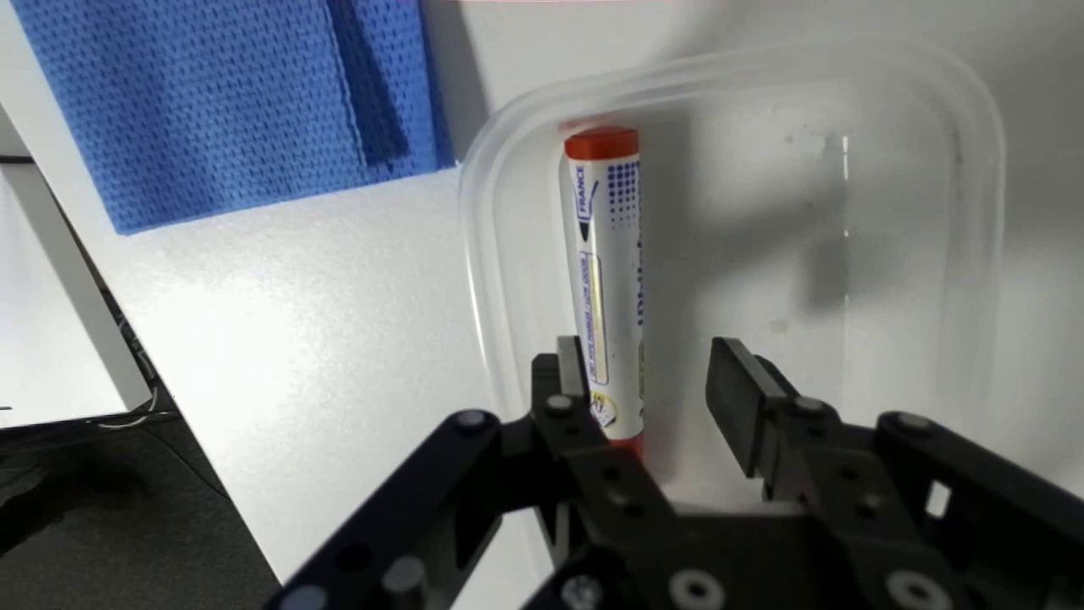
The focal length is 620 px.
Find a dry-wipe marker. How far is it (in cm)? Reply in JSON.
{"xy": [604, 146], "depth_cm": 16.8}
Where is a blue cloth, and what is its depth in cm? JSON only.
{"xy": [242, 102], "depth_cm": 19.9}
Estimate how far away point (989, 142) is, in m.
0.17
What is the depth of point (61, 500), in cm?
164.5
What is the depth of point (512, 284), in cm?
21.5
